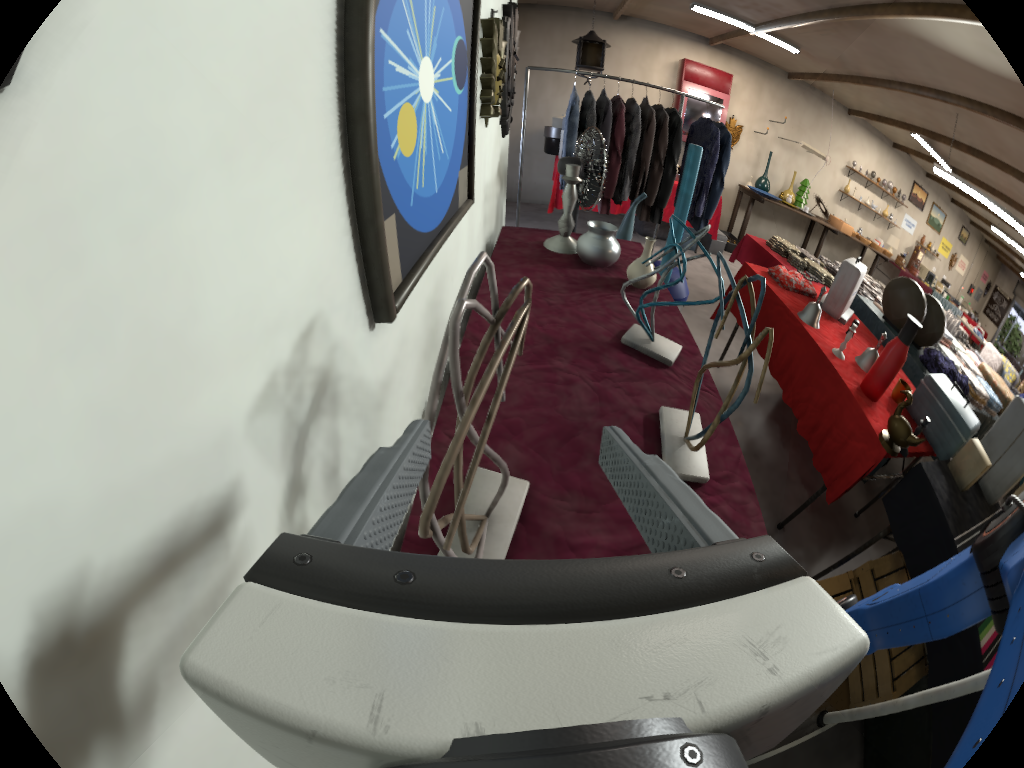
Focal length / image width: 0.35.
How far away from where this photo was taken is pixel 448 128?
53.1 centimetres

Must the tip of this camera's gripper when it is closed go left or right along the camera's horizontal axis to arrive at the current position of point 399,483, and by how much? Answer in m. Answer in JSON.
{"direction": "left", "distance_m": 0.048}

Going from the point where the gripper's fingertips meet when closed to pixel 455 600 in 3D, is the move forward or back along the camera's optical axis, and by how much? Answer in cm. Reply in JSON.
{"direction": "back", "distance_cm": 14.7}

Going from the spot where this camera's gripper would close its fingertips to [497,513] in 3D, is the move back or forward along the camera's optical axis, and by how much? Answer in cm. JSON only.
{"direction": "forward", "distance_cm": 30.3}

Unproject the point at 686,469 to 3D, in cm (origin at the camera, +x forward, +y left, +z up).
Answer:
(57.4, -31.2, -15.3)

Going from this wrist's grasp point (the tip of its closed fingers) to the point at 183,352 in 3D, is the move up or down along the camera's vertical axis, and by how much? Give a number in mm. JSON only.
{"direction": "up", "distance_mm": 52}

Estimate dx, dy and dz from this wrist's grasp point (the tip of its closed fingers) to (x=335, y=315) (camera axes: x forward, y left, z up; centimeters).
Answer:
(11.6, 17.8, 10.2)

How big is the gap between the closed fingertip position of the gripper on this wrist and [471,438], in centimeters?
14.2

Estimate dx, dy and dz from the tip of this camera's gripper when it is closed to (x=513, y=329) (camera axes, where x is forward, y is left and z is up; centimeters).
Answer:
(9.7, 0.1, 8.1)

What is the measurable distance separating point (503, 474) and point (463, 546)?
10.6 cm

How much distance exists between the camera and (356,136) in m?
0.259

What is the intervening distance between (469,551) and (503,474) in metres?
0.105

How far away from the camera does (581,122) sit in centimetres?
183.8

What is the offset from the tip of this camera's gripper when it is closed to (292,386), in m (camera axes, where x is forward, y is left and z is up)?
(0.055, 0.187, 0.032)

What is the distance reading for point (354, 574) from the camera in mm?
61

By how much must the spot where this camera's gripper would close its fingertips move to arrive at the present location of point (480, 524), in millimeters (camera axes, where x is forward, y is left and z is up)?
(259, 46, -159)

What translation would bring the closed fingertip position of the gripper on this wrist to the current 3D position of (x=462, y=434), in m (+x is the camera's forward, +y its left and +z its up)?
(0.061, 0.040, -0.004)

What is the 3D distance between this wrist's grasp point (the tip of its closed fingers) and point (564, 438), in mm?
450

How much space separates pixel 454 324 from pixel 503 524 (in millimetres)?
361

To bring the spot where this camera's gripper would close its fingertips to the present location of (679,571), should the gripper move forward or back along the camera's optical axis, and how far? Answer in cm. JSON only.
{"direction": "back", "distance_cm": 14.0}
